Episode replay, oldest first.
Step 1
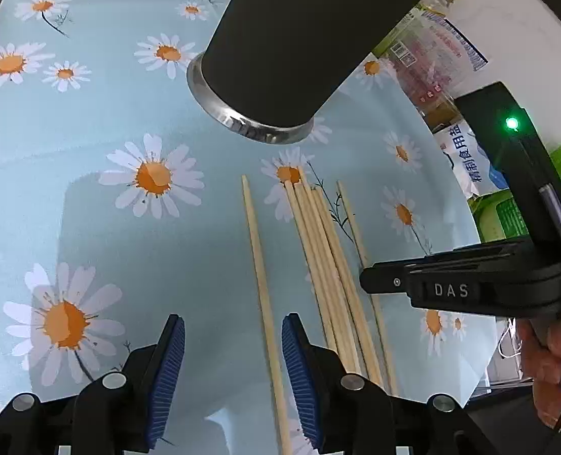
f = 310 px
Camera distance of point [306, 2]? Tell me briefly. Approximately 5.7in.
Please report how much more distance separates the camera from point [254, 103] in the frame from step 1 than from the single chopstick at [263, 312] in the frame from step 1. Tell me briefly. Around 1.4in, I think.
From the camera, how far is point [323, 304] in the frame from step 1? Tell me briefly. Depth: 7.8in.
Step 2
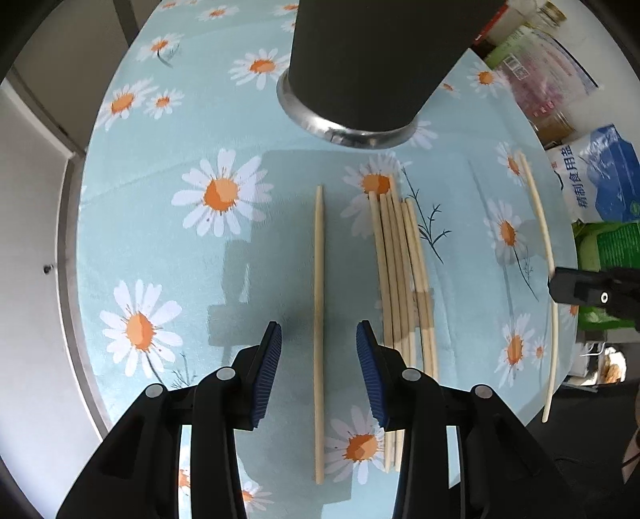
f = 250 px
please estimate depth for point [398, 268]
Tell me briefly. I'd estimate 5.8in.
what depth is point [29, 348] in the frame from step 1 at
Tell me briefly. It's roughly 4.0in from the lens.
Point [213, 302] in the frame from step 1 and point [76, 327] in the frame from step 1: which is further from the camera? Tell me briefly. Point [213, 302] in the frame from step 1 is further.
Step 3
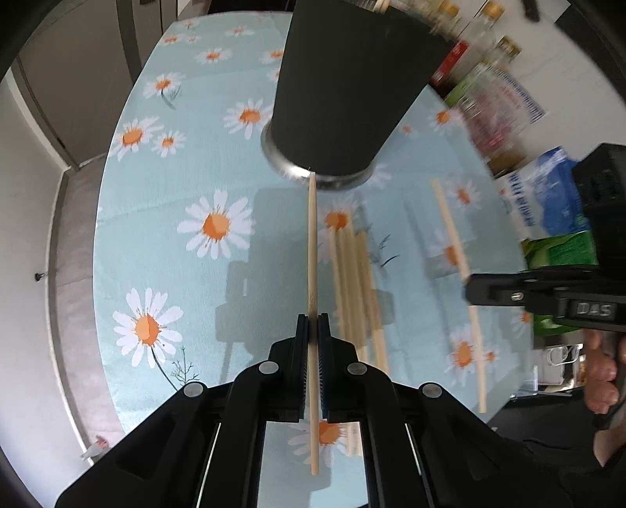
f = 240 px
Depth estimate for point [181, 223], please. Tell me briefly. Depth: 6.8in.
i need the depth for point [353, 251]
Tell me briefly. Looks like 7.9in.
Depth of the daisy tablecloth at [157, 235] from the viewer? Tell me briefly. Looks like 6.5in.
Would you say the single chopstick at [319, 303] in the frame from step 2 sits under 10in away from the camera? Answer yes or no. Yes
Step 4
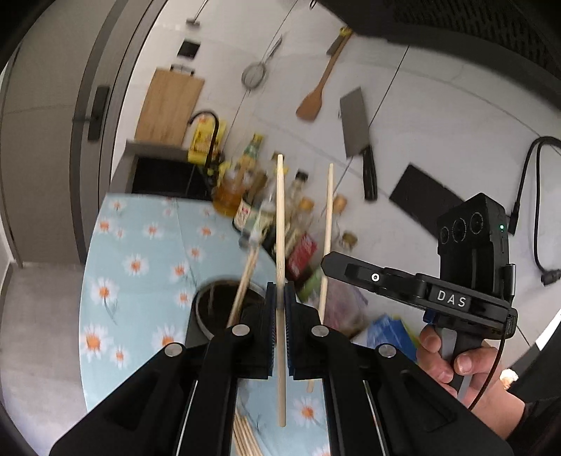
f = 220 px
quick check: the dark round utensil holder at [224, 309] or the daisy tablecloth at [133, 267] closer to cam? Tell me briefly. It's the dark round utensil holder.
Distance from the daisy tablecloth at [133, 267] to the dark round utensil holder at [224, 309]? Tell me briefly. ~10.3in
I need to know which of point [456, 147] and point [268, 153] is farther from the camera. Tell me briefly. It would be point [268, 153].
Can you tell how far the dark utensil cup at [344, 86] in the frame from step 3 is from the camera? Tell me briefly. The depth is 4.5in.
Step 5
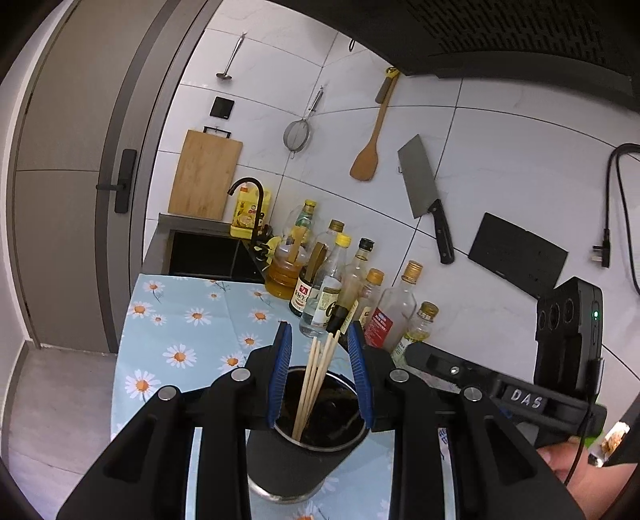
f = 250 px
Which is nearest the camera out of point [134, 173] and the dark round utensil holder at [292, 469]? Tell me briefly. The dark round utensil holder at [292, 469], I think.
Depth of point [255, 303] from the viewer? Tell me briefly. The camera is 24.6in from point [255, 303].
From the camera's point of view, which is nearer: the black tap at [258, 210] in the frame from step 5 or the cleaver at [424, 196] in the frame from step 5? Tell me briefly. It's the cleaver.
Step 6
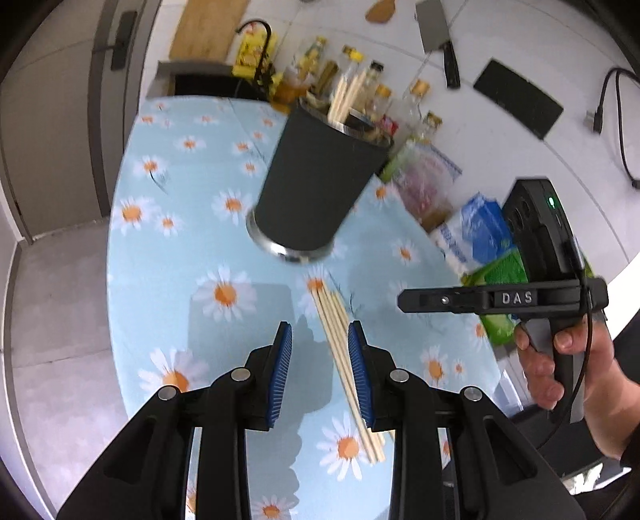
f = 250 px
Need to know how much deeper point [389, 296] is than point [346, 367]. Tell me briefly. Close to 3.4in.
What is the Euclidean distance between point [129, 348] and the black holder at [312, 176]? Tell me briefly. Best guess: 8.7in.
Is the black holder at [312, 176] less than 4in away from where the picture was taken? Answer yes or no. No
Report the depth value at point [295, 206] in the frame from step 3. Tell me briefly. It's roughly 7.9in from the lens.
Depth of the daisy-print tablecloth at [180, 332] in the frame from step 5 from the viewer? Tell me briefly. Maybe 16.6in.
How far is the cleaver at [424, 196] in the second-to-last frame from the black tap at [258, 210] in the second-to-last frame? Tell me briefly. roughly 27.1in
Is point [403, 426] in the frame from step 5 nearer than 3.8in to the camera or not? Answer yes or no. Yes
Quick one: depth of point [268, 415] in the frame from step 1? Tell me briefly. Maybe 5.9in.
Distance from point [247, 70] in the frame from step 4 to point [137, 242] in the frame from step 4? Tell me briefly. Roughly 34.6in in a straight line.
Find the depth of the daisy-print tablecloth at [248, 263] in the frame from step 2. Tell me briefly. Roughly 5.3in.
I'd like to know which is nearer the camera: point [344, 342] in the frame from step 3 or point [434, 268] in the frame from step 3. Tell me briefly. Point [344, 342] in the frame from step 3 is the nearer one.
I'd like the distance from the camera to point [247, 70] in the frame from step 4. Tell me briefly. 31.0in or so.
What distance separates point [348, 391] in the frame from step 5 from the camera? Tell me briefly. Depth: 9.2in.
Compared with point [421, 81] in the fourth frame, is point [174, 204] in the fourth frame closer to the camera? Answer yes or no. No
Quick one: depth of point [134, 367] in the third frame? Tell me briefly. Its depth is about 5.2in.
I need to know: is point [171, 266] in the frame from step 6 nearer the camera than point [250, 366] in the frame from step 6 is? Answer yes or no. No
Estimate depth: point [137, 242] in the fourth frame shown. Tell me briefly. Estimated at 16.8in.
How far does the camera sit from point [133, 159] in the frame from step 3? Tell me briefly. It's roughly 6.9in from the lens.
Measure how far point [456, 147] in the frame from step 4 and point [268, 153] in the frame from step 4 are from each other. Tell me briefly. About 24.2in.
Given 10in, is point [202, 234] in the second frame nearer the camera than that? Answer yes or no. Yes
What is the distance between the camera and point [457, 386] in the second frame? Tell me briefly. Its depth is about 5.8in.
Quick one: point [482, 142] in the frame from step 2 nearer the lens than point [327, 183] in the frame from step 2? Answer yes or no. No
